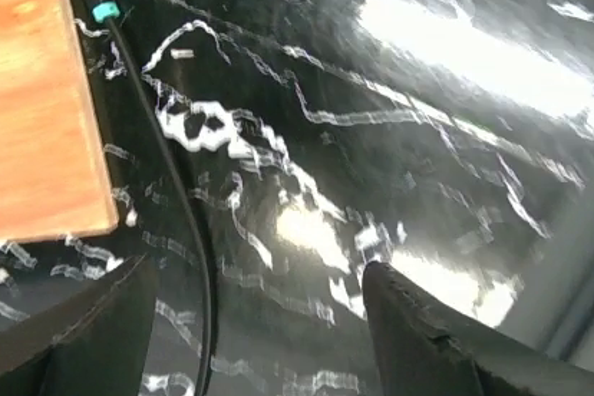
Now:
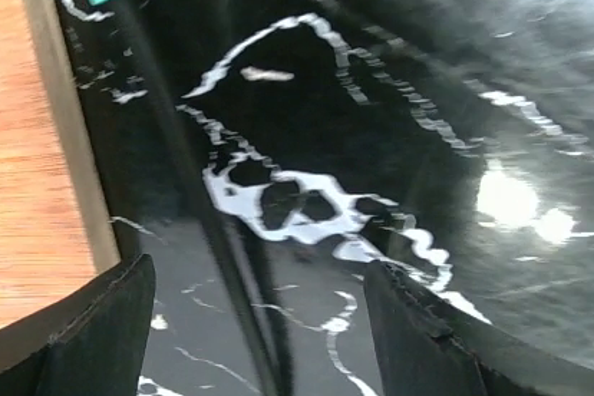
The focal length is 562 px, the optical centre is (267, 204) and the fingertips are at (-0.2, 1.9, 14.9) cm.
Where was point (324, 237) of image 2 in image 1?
[220, 141]
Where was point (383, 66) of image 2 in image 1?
[235, 42]
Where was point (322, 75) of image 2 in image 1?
[208, 50]
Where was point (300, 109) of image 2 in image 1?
[200, 68]
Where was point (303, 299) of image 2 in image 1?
[213, 187]
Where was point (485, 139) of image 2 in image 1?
[289, 72]
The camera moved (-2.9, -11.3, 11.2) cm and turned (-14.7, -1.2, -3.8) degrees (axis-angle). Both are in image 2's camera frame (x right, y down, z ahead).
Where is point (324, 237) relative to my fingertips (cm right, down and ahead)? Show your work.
In image 1: (220, 141)
Lens distortion: small
Without the rotation = (220, 141) rotated by (14.7, 1.2, 3.8) degrees = (239, -15)
Shift in y = -15 − 237 = -252 px
Pixels from centre = -15 − 204 = -219 px
Depth = (focal length × move down − pixels from centre × move ahead) ÷ shift = (562 × (-11.3) − (-219) × 11.2) ÷ (-252) = (-6350.6 − (-2452.8)) ÷ (-252) = -3897.8 ÷ (-252) = 15.5 cm
Right of the camera = (x − centre x) × depth ÷ focal length = (324 − 267) × 15.5 ÷ 562 = 1.6 cm
Down from the camera = (y − centre y) × depth ÷ focal length = (237 − 204) × 15.5 ÷ 562 = 0.9 cm
From the fingertips = (right, down, depth) − fingertips = (1.6, 0.9, 15.5) − (-0.2, 1.9, 14.9) = (1.8, -1.0, 0.6) cm
Between the fingers? maybe
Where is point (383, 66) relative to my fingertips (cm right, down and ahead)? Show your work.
In image 1: (235, 42)
Lens distortion: small
Without the rotation = (235, 42) rotated by (14.7, 1.2, 3.8) degrees = (261, -132)
Shift in y = -132 − 66 = -198 px
Pixels from centre = -132 − 204 = -336 px
Depth = (focal length × move down − pixels from centre × move ahead) ÷ shift = (562 × (-11.3) − (-336) × 11.2) ÷ (-198) = (-6350.6 − (-3763.2)) ÷ (-198) = -2587.4 ÷ (-198) = 13.1 cm
Right of the camera = (x − centre x) × depth ÷ focal length = (383 − 267) × 13.1 ÷ 562 = 2.7 cm
Down from the camera = (y − centre y) × depth ÷ focal length = (66 − 204) × 13.1 ÷ 562 = -3.2 cm
From the fingertips = (right, down, depth) − fingertips = (2.7, -3.2, 13.1) − (-0.2, 1.9, 14.9) = (2.9, -5.1, -1.8) cm
Between the fingers? no
